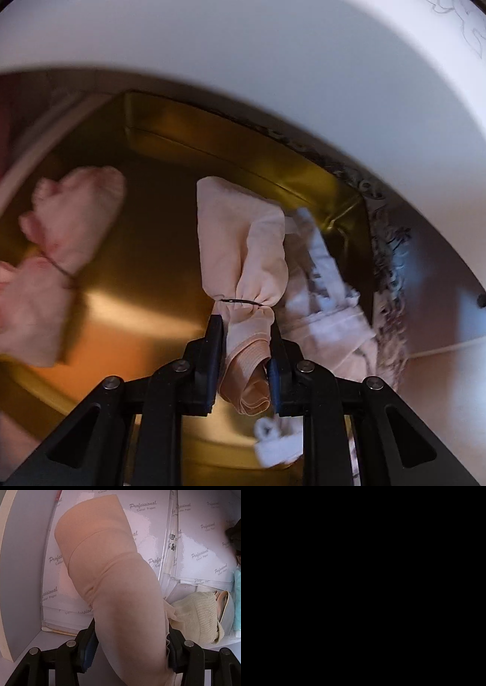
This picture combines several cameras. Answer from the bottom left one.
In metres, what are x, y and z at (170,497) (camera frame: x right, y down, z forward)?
(0.067, -0.124, 0.141)

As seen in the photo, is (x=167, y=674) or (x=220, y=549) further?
(x=220, y=549)

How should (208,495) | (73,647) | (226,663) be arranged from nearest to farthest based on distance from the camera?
(226,663) → (73,647) → (208,495)

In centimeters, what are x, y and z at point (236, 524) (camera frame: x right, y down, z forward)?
(17.5, -9.4, 12.3)

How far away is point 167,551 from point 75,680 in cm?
15.8

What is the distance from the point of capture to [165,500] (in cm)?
14.1

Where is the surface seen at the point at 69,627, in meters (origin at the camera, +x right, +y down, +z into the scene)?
(-0.071, 0.054, 0.167)

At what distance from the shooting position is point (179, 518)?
0.476 feet

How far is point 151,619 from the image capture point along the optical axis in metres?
0.09

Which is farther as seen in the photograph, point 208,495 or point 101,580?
point 208,495

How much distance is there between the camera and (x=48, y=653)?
7.6cm

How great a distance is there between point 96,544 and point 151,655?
0.10m

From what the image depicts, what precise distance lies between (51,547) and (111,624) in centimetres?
12.7

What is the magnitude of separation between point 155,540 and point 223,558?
0.399 feet

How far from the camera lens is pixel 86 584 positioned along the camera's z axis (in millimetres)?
110

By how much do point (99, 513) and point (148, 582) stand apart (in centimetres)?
8.3

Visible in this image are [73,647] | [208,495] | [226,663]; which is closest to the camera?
[226,663]

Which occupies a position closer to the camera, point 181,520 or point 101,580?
point 101,580

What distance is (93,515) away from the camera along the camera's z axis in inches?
4.37

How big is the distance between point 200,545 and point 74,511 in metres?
0.16

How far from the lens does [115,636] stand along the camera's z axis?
0.306 feet

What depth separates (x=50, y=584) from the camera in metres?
0.16

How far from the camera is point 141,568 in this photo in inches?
3.67
